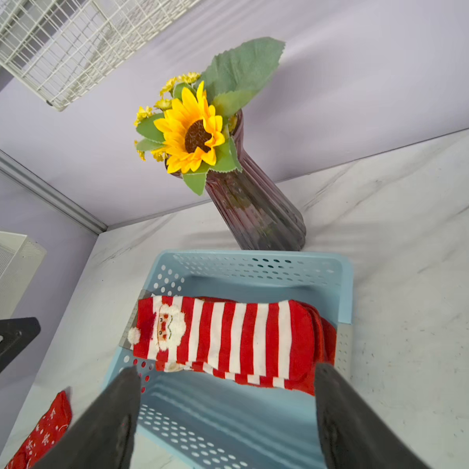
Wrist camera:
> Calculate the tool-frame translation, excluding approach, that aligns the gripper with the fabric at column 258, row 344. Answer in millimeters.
38 millimeters to the right, 156 millimeters down
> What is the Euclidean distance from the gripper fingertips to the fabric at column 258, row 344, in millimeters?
221 millimeters
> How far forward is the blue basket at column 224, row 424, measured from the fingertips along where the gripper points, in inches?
5.0 inches
